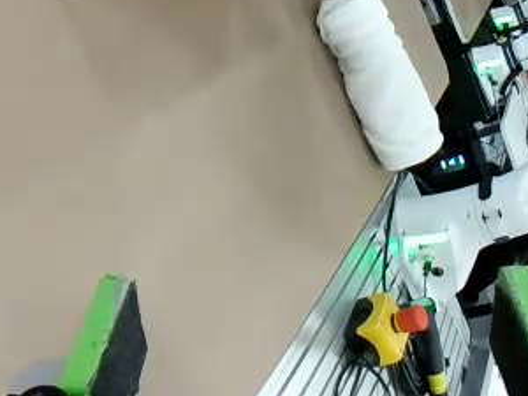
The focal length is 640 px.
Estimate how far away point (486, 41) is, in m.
2.093
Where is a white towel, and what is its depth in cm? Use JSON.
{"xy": [386, 88], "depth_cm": 71.3}
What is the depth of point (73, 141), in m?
0.364
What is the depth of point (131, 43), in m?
0.439
